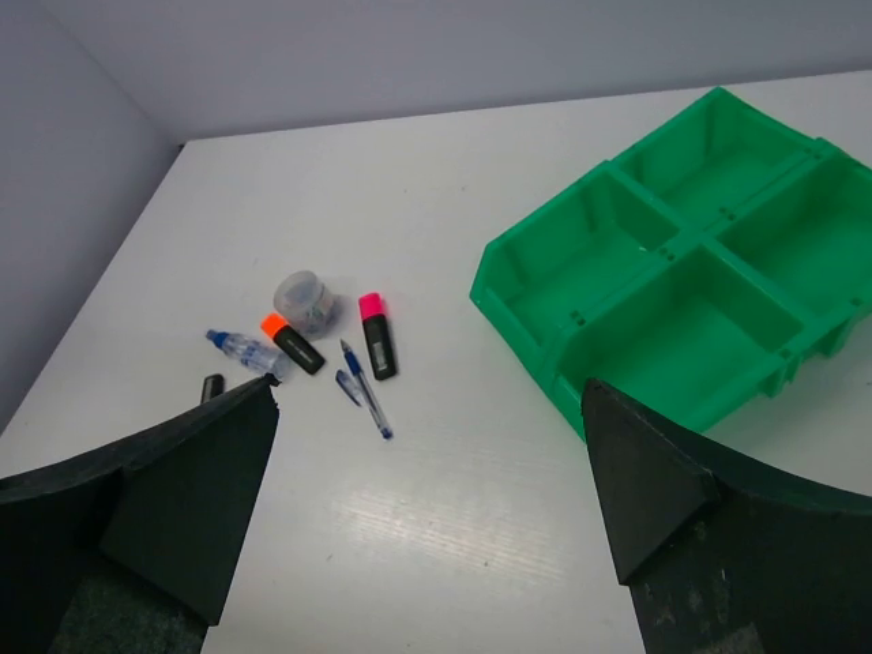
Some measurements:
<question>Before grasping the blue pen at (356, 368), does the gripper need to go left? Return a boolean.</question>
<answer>True</answer>
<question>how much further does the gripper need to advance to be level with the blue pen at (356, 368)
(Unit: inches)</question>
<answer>About 9.8 inches.</answer>
